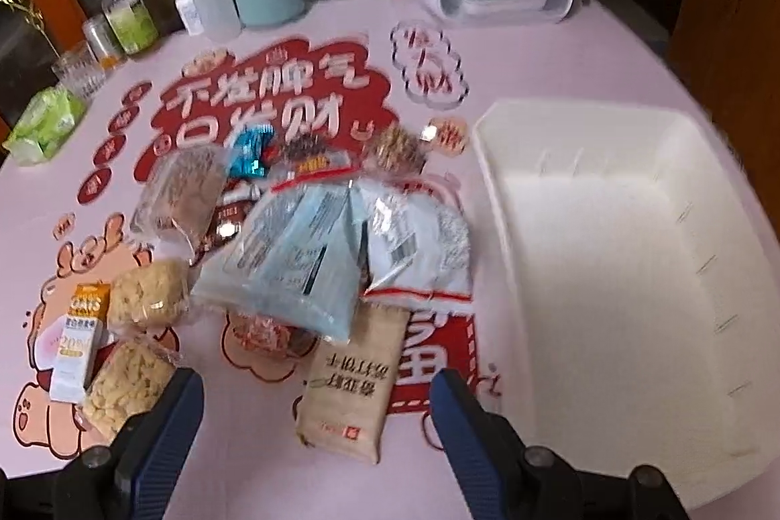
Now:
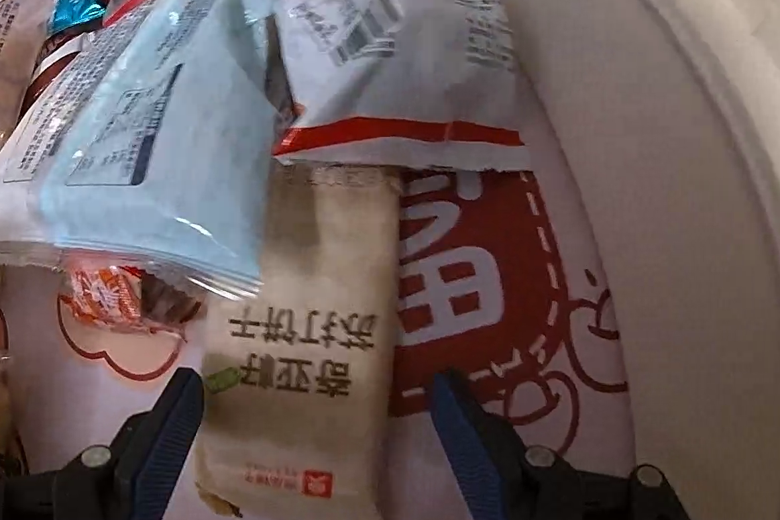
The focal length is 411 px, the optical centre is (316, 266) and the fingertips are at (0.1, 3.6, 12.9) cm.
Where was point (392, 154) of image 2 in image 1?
[407, 303]
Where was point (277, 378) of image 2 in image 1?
[343, 385]
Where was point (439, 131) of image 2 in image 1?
[427, 295]
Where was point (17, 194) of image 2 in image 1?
[235, 280]
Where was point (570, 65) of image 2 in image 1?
[491, 270]
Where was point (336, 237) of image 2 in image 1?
[376, 331]
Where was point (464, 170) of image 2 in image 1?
[438, 312]
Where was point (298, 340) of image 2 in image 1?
[355, 370]
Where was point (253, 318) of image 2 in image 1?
[337, 359]
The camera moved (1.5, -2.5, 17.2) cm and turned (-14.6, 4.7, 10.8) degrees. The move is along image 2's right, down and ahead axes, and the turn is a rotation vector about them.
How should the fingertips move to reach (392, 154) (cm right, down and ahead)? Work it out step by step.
Match in image 1: (407, 303)
Lens distortion: too large to triangulate
Depth by eye ≈ 11.2 cm
Right of the camera ≈ 2.2 cm
Down from the camera ≈ -3.2 cm
Offset = (right, down, depth) - fingertips = (2.2, -3.2, 11.2) - (0.1, 3.6, 12.9) = (2.1, -6.8, -1.7) cm
Would the fingertips close on that exact spot? no
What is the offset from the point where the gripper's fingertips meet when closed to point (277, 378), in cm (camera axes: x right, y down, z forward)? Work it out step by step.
Match in image 1: (343, 385)
Lens distortion: small
Without the rotation = (343, 385) rotated by (14.6, -4.7, -10.8) degrees = (320, 274)
Disparity in y = 274 - 378 = -104 px
Pixels from centre = 274 - 266 = 8 px
Depth = (focal length * move down - pixels from centre * move ahead) / disparity = (411 * (-2.5) - 8 * 17.2) / (-104) = (-1027.5 - 137.6) / (-104) = -1165.1 / (-104) = 11.2 cm
Right of the camera = (x - centre x) * depth / focal length = (277 - 316) * 11.2 / 411 = -1.1 cm
Down from the camera = (y - centre y) * depth / focal length = (378 - 266) * 11.2 / 411 = 3.1 cm
Offset = (right, down, depth) - fingertips = (-1.1, 3.1, 11.2) - (0.1, 3.6, 12.9) = (-1.2, -0.5, -1.7) cm
Would the fingertips close on that exact spot? yes
